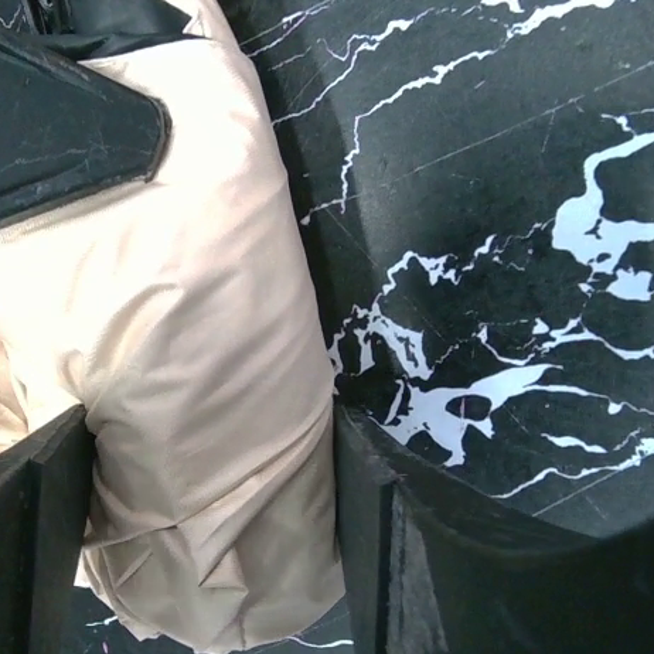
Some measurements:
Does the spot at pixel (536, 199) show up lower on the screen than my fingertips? No.
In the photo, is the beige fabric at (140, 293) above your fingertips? Yes.
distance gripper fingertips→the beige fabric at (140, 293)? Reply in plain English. Measured at the fingertips, my distance to the beige fabric is 4.4 cm.
